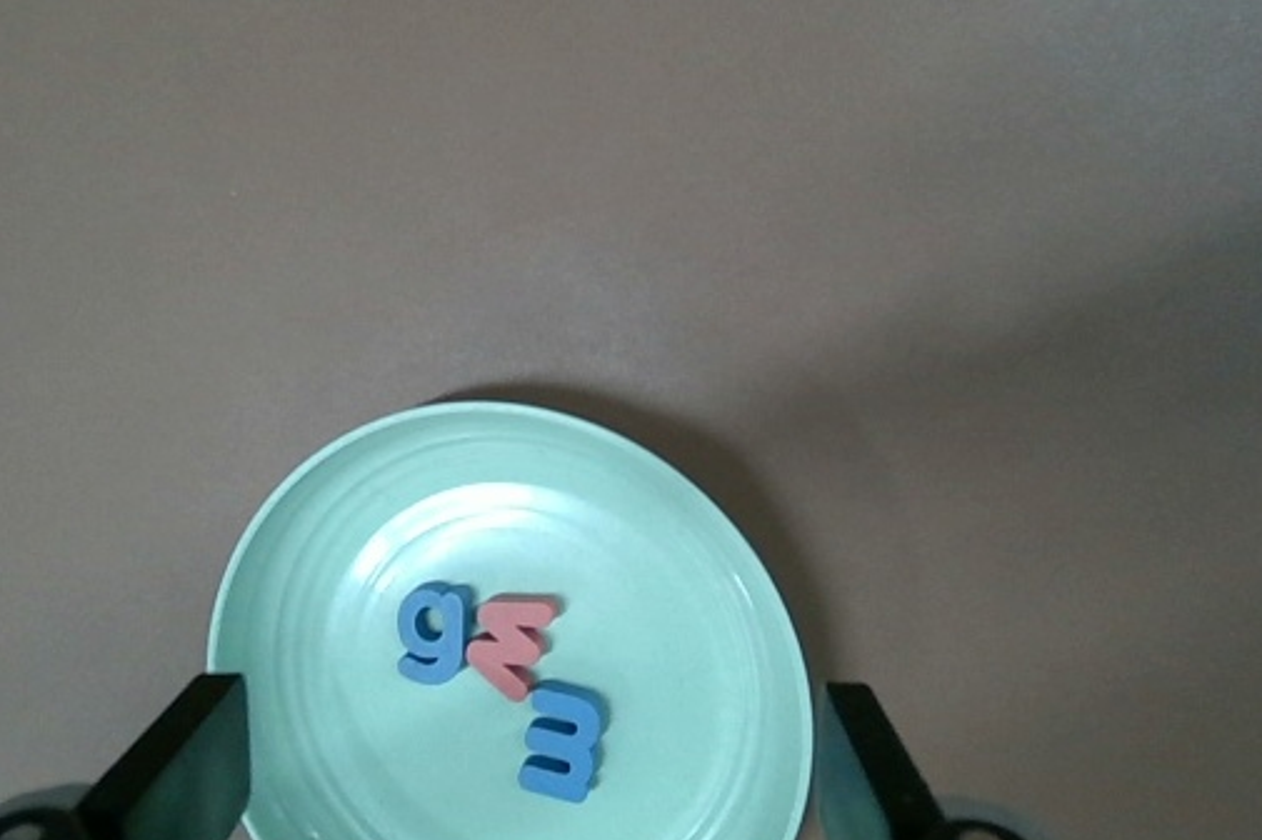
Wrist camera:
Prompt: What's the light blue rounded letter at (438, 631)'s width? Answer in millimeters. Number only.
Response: 26

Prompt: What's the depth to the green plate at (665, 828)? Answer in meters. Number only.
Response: 0.318

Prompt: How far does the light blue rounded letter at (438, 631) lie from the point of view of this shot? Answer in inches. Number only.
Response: 13.0

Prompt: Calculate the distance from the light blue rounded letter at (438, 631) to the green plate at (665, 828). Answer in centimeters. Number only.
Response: 10.0

